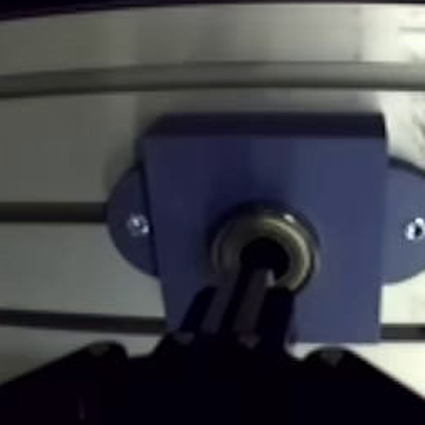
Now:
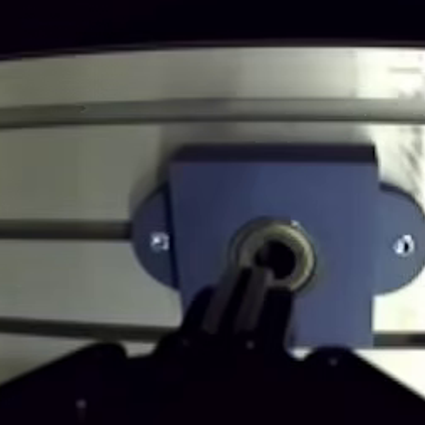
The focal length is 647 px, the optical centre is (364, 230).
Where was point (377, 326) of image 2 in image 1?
[384, 318]
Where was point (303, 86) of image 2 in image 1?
[301, 48]
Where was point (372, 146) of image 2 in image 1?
[379, 117]
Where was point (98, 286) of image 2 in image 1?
[75, 273]
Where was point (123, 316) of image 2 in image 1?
[105, 306]
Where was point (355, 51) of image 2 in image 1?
[361, 7]
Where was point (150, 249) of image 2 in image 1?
[128, 233]
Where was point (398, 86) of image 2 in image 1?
[411, 48]
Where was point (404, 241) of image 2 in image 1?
[415, 224]
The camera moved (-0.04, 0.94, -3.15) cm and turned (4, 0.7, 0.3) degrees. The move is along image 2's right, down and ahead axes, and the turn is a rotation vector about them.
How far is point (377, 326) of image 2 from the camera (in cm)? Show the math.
Match in image 1: (384, 318)
Lens distortion: small
Corrected for the turn = (384, 318) rotated by (-4, -0.7, -0.3) degrees = (377, 364)
Shift in y = 364 − 326 = 38 px
Pixels from centre = 364 − 230 = 134 px
Depth = (focal length × move down − pixels from centre × move ahead) ÷ shift = (647 × 0.94 − 134 × (-3.15)) ÷ 38 = (608.18 − (-422.1)) ÷ 38 = 1030.28 ÷ 38 = 27.1 cm
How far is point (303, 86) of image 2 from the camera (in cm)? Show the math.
Match in image 1: (301, 48)
Lens distortion: too large to triangulate
Depth by eye ≈ 23.5 cm
